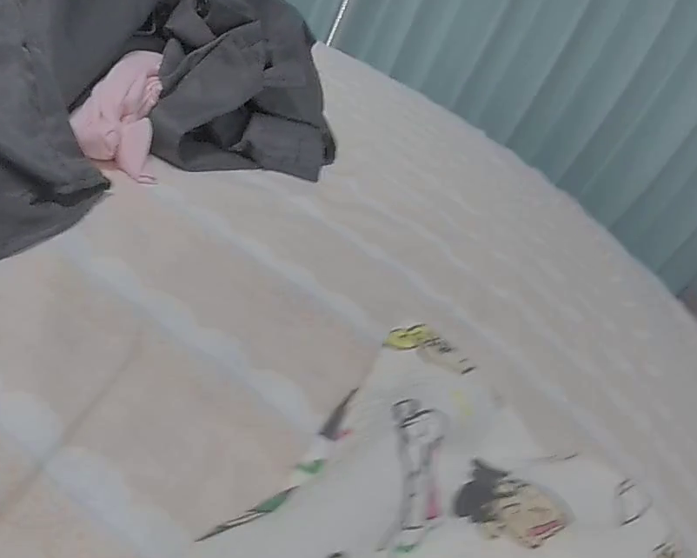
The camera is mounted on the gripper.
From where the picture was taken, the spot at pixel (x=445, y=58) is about 130.0 cm away.
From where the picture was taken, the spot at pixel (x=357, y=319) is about 24.0 cm away.
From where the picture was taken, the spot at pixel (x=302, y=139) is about 35.6 cm away.
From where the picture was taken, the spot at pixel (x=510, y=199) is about 66.6 cm away.
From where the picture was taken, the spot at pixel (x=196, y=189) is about 26.7 cm away.
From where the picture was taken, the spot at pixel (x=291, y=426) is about 16.5 cm away.
